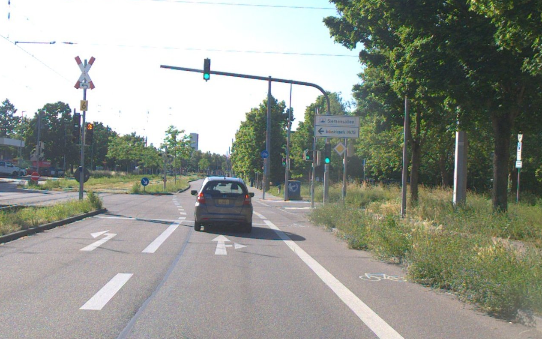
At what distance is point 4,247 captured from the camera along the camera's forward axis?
44.8 feet

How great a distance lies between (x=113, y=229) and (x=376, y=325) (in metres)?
12.5

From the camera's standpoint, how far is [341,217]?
22.4 meters

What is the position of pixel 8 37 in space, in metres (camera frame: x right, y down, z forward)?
(-9.18, -4.40, 23.87)

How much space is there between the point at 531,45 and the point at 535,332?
7326 mm

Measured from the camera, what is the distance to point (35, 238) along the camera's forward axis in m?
15.6

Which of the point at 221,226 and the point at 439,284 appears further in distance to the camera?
the point at 221,226

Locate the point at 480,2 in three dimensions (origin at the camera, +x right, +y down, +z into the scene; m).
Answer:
(3.55, -2.70, 11.93)

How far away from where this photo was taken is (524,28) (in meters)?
13.2

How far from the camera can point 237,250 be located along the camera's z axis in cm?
1487

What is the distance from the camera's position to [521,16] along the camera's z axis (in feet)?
40.8

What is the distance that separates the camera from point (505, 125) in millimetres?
22360

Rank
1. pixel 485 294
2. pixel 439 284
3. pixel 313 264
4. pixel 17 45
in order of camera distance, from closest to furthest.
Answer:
pixel 485 294 < pixel 439 284 < pixel 313 264 < pixel 17 45

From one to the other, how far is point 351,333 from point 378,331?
0.27 metres

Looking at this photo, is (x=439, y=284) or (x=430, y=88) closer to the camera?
(x=439, y=284)

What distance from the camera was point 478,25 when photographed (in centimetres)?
1845

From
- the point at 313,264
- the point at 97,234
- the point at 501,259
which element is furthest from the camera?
the point at 97,234

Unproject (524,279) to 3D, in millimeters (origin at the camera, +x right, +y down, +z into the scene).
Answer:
(2946, 1213, 8165)

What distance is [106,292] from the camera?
907 centimetres

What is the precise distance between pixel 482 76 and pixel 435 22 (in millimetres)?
5641

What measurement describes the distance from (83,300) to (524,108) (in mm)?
19071

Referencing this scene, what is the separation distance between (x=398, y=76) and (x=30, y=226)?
522 inches

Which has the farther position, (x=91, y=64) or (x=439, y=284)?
(x=91, y=64)
